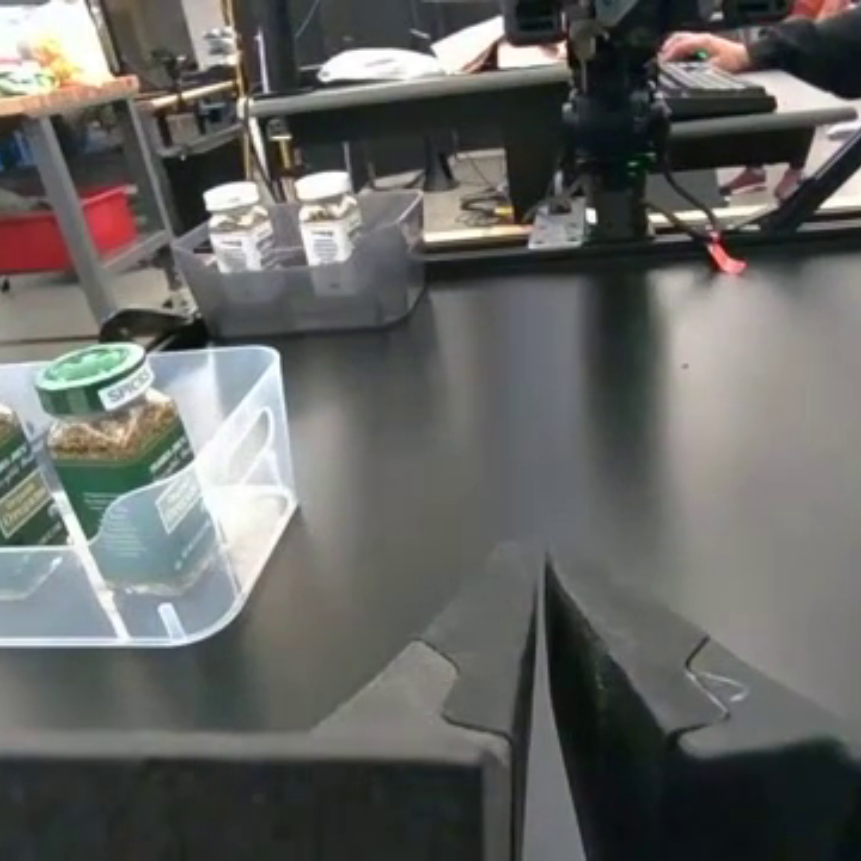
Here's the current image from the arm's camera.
| depth of the white-lidded jar near (x=240, y=230) | 0.665 m |
| the green-lidded jar near (x=118, y=443) tip-to-tip length | 0.108 m |
| distance from camera to the green-lidded jar near (x=118, y=443) | 0.311 m |
